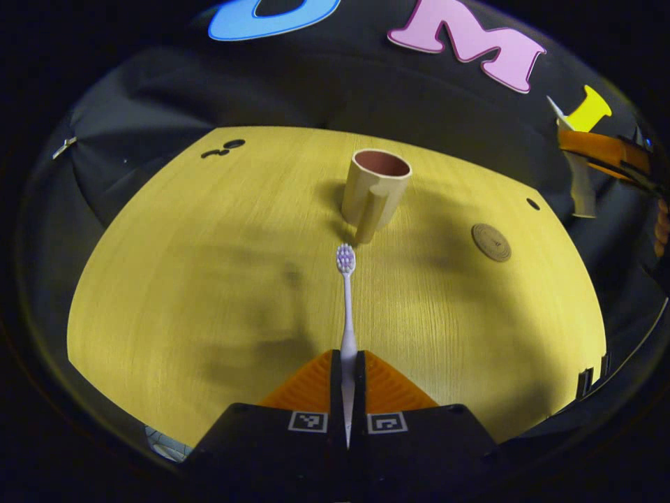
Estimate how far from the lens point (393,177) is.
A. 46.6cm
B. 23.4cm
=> B
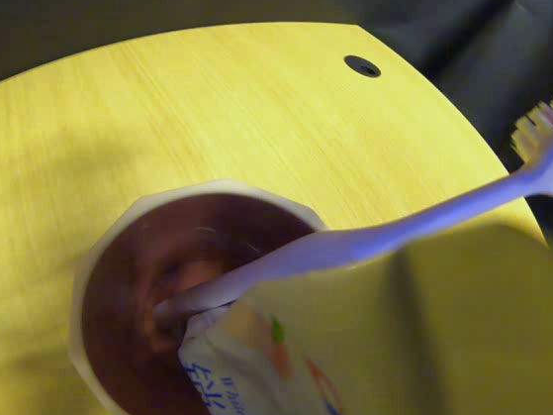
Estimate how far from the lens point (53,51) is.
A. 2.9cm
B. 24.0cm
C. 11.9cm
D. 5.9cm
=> B
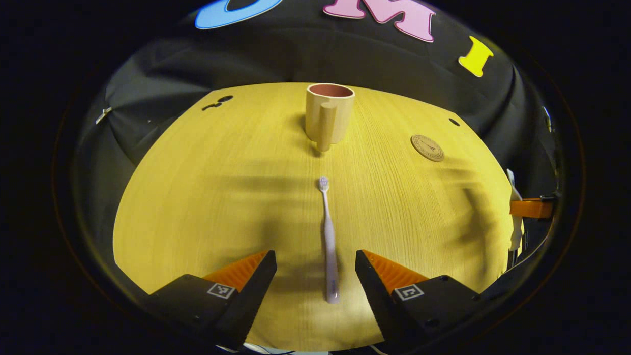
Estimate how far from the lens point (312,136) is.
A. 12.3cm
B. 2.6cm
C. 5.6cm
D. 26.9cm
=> D
